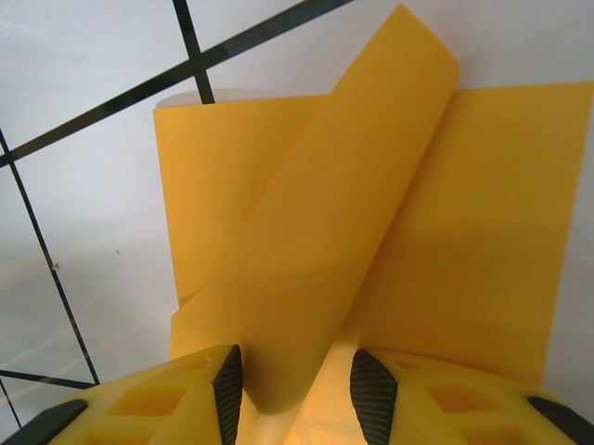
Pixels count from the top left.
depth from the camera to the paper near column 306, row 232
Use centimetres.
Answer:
The camera is 8.0 centimetres from the paper near column 306, row 232.
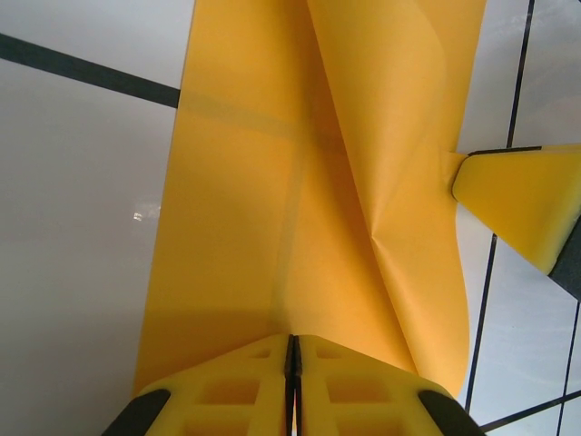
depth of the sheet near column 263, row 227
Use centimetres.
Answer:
The camera is 8.8 centimetres from the sheet near column 263, row 227.
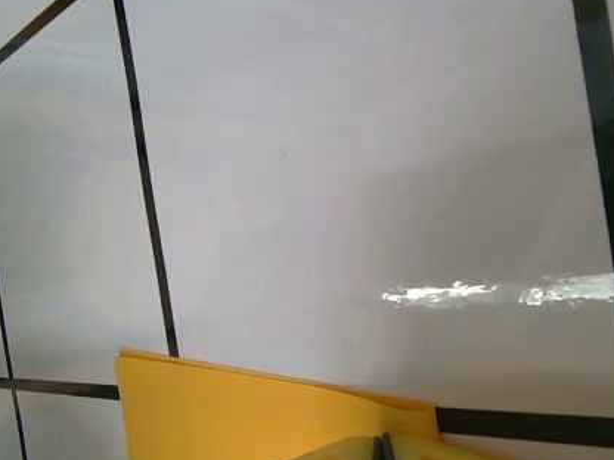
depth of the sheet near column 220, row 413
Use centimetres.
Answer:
The camera is 12.5 centimetres from the sheet near column 220, row 413.
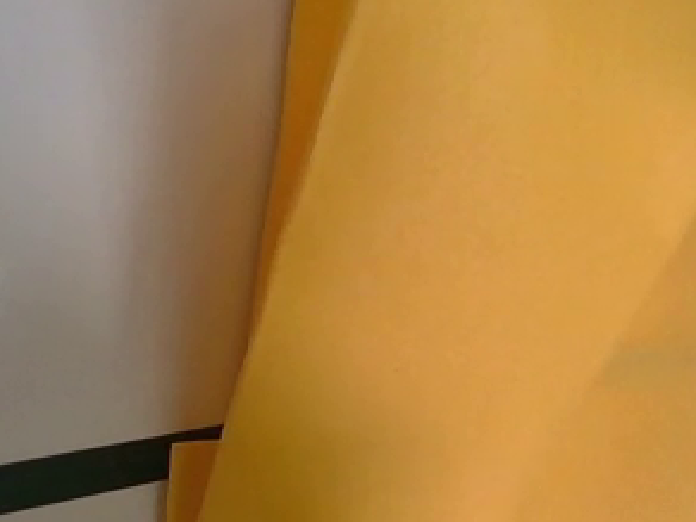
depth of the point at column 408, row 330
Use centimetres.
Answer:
The camera is 9.6 centimetres from the point at column 408, row 330.
